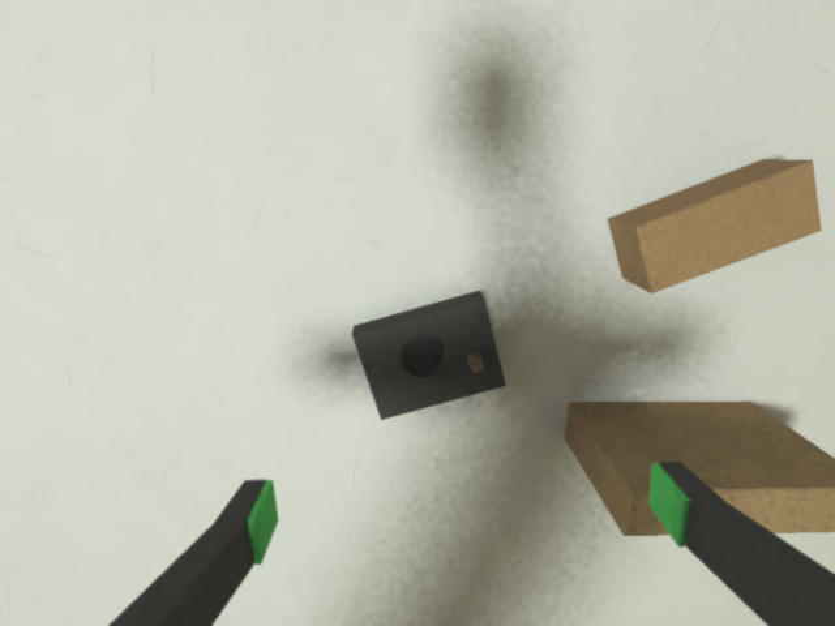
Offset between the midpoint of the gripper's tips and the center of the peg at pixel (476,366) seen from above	0.022 m
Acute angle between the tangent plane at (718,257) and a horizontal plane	0 degrees
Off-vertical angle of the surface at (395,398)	90 degrees
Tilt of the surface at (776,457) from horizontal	90 degrees
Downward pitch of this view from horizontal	72 degrees
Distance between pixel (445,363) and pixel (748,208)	0.154 m
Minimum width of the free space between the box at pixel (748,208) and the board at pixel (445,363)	0.071 m
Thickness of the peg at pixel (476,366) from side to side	0.007 m
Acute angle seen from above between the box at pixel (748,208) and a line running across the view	21 degrees
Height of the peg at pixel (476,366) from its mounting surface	0.009 m
